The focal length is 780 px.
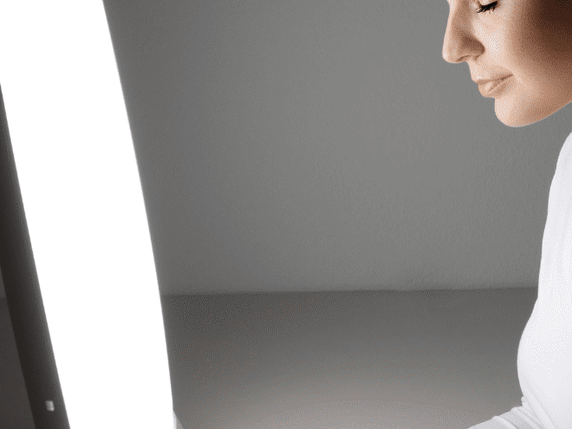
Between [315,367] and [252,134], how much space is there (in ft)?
1.27

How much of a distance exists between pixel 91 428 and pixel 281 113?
30.6 inches

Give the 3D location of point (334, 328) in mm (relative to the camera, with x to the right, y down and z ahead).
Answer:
(71, 165, 1122)

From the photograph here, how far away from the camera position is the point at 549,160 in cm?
120

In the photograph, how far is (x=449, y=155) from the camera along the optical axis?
1200 mm

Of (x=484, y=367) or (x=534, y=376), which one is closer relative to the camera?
(x=534, y=376)

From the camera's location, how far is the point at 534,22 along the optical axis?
56cm

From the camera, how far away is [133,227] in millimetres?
585

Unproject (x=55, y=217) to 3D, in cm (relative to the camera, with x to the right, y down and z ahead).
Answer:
(-13, 0, 44)

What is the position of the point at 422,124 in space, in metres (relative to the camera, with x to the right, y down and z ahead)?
(0.21, -0.14, 1.19)

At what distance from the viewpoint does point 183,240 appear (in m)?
1.26

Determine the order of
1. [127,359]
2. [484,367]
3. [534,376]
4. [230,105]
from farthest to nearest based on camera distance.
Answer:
[230,105] > [484,367] > [534,376] > [127,359]

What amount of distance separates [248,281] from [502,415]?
585mm

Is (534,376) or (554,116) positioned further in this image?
(554,116)

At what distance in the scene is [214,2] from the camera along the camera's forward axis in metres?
1.15

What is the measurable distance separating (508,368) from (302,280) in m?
0.39

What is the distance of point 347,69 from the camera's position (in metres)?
1.17

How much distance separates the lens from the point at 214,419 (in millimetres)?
890

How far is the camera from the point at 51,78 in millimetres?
459

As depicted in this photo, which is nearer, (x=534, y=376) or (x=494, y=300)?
(x=534, y=376)

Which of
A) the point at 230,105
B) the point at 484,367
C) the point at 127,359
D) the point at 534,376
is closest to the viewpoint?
the point at 127,359

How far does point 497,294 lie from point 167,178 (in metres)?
0.55

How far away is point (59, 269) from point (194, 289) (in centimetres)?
84
